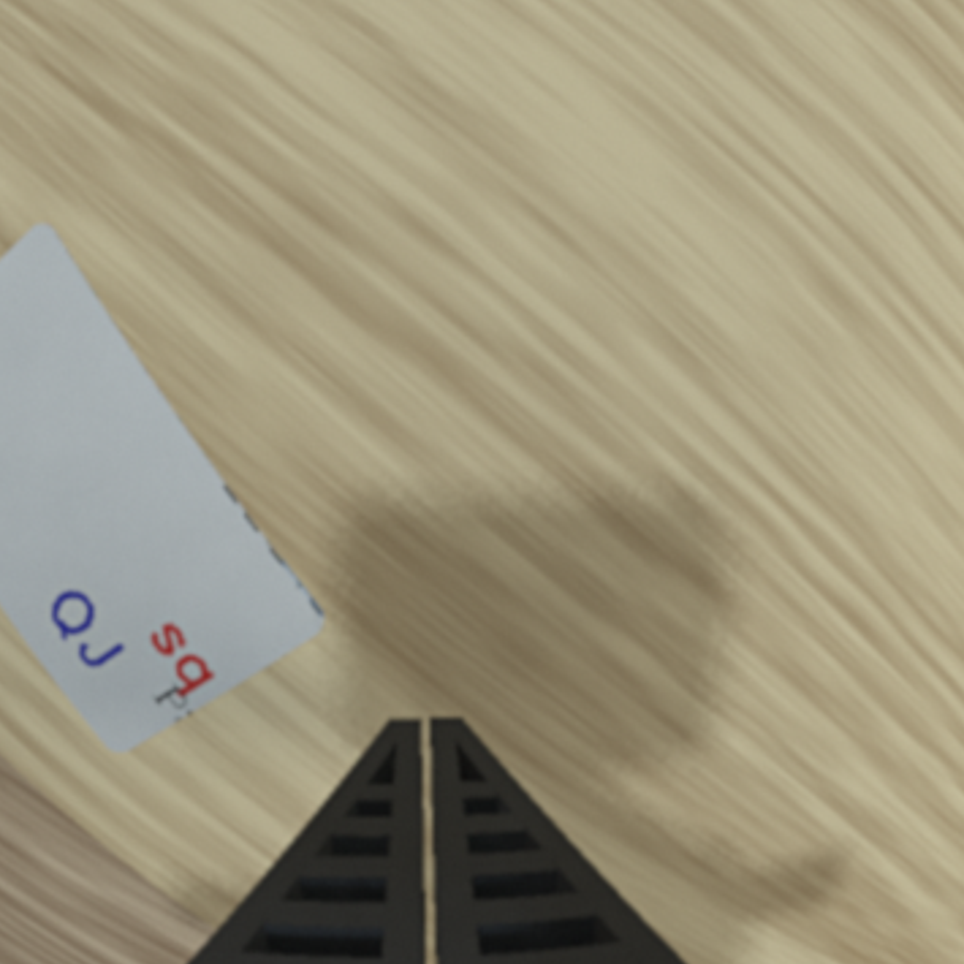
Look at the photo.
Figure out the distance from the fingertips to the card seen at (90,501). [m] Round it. About 0.07 metres
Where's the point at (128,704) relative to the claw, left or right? Left
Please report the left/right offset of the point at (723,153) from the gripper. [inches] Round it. 2 inches right
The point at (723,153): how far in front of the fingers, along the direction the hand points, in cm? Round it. About 1 centimetre
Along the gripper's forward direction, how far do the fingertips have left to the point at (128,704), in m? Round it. About 0.02 metres
